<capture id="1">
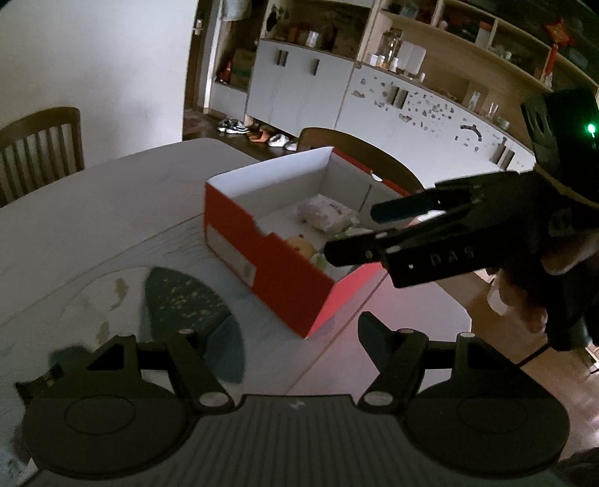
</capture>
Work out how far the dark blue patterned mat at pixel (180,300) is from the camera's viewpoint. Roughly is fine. approximately 325 mm
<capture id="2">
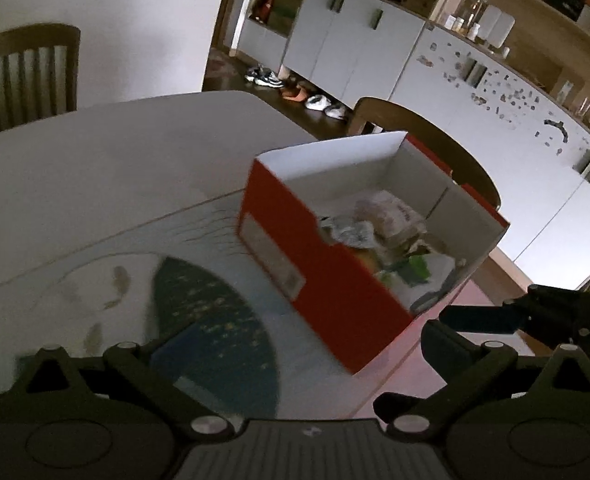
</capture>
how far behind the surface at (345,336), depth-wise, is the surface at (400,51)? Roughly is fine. approximately 1502 mm
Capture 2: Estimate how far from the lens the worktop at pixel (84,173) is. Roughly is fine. approximately 386 mm
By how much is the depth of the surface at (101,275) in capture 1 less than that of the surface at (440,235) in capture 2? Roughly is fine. 175 mm
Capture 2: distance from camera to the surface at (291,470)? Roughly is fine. approximately 48 mm
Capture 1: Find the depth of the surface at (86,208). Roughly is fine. approximately 389 mm
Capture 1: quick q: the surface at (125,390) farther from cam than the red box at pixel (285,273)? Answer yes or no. no
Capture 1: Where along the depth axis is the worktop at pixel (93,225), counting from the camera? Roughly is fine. approximately 370 mm
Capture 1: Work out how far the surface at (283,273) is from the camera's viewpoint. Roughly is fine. approximately 302 mm
